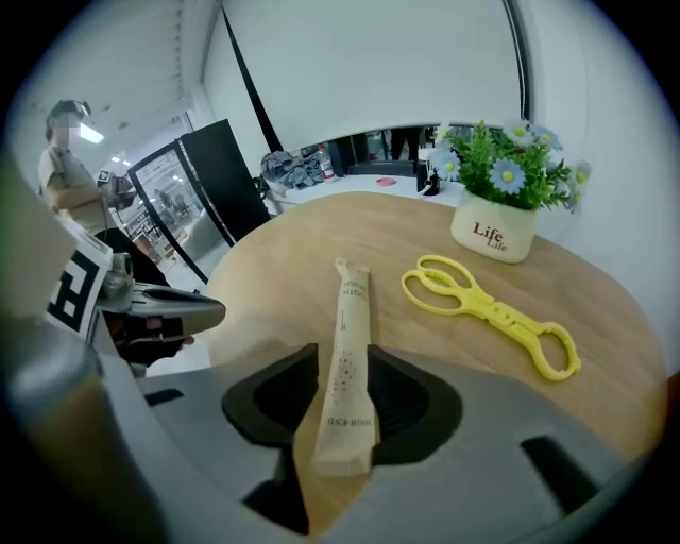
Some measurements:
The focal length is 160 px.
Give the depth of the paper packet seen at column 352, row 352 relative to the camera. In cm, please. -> 13.2
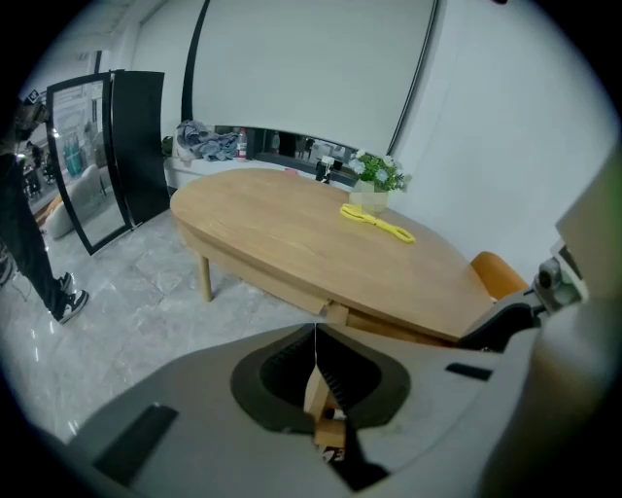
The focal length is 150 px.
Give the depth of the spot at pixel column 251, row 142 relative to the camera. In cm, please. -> 85.4
